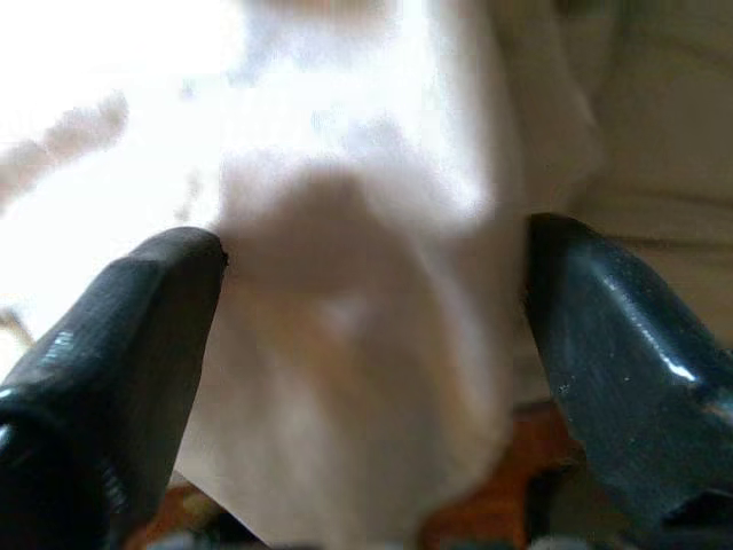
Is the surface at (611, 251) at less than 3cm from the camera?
nope
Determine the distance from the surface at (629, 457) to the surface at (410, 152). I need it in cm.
5.7
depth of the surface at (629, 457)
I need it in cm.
6.5
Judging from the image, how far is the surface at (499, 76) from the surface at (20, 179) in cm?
10.7
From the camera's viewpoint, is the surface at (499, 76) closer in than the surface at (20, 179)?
yep
